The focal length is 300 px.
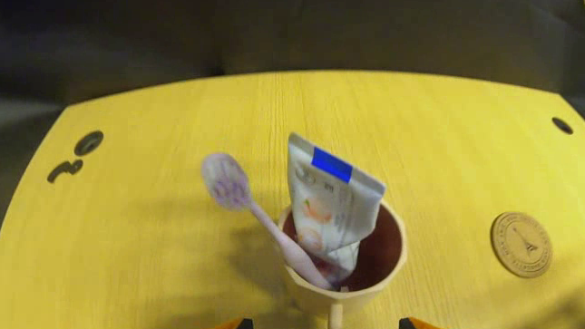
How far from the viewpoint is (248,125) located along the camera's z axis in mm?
373

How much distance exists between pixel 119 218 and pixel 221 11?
0.995ft

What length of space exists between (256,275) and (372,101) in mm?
317

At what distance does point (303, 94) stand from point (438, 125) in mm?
203

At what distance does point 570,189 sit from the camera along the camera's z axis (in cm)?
28.3

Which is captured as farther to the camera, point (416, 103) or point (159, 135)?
point (416, 103)

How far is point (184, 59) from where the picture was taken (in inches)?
15.20

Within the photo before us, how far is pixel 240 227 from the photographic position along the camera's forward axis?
0.27 meters

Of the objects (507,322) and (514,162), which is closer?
(507,322)

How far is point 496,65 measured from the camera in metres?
0.41

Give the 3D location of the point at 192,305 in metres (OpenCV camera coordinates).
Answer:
(-0.090, 0.132, 0.210)

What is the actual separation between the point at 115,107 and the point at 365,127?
15.80 inches

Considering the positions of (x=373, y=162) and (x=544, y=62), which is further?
(x=544, y=62)

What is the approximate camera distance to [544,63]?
0.38m

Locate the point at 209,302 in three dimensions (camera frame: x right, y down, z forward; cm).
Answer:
(-7.5, 12.9, 21.4)

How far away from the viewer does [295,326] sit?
0.20m

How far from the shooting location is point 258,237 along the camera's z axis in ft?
0.85

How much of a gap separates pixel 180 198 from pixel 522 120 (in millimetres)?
561

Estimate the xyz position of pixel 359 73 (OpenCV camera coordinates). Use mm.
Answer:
(108, -177, 463)

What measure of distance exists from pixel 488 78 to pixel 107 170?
66.1 cm

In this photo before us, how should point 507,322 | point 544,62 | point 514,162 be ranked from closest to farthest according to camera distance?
point 507,322 < point 514,162 < point 544,62

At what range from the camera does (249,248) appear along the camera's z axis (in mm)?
251

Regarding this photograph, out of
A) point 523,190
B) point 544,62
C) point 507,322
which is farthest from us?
point 544,62
